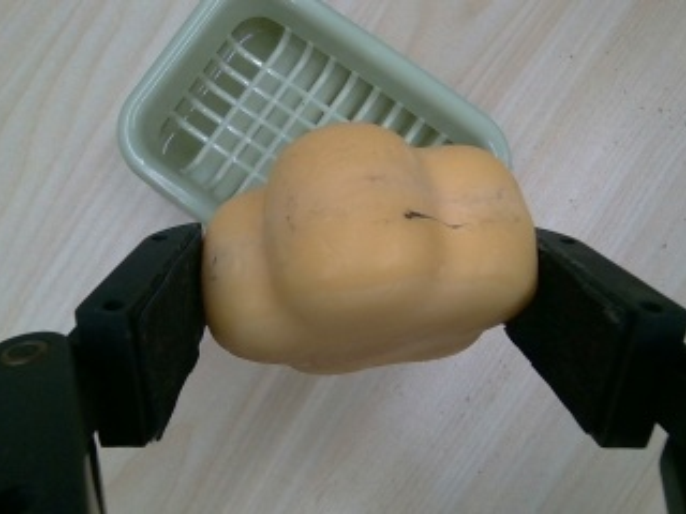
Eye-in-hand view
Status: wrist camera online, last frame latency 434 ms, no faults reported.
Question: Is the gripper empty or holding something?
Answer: Holding something

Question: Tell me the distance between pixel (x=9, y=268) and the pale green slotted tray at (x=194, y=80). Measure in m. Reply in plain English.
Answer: The straight-line distance between pixel (x=9, y=268) and the pale green slotted tray at (x=194, y=80) is 0.106 m.

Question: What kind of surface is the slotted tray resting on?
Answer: A pale wood-grain surface

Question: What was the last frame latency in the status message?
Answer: 434 ms

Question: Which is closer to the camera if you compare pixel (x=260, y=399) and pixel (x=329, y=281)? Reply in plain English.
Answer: Depth-wise, of pixel (x=260, y=399) and pixel (x=329, y=281), the nearer is pixel (x=329, y=281).

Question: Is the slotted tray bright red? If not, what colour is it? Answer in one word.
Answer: Green

